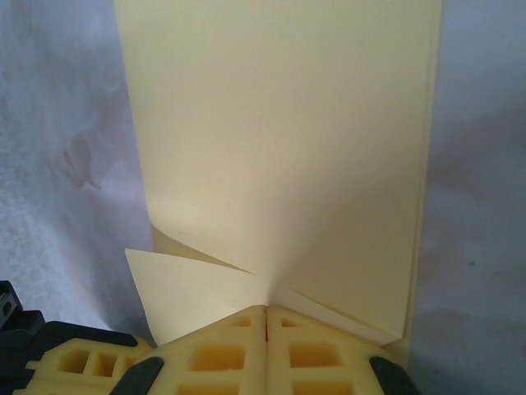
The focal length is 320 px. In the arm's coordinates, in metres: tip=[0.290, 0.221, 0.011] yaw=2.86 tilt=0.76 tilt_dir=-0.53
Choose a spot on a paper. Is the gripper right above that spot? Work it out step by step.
Paper: pixel (282, 113)
Spot straight below the gripper: (271, 319)
Error right in the image ≈ 0.005 m
Error up in the image ≈ 0.059 m
Image right, in the arm's axes = (cos(yaw), sin(yaw)) = (cos(2.86), sin(2.86)) = (-0.961, 0.278)
Image up, in the arm's axes = (-sin(yaw), cos(yaw)) = (-0.278, -0.961)
Move = error right × image right + error up × image up = 0.005 × (-0.961, 0.278) + 0.059 × (-0.278, -0.961) = (-0.021, -0.055) m
Target = tip + move = (0.290, 0.221) + (-0.021, -0.055) = (0.269, 0.166) m
Length of the move = √((-0.021)² + (-0.055)²) = 0.059 m
Lined up (within 0.02 m)? 0.059 ≥ 0.02, so no
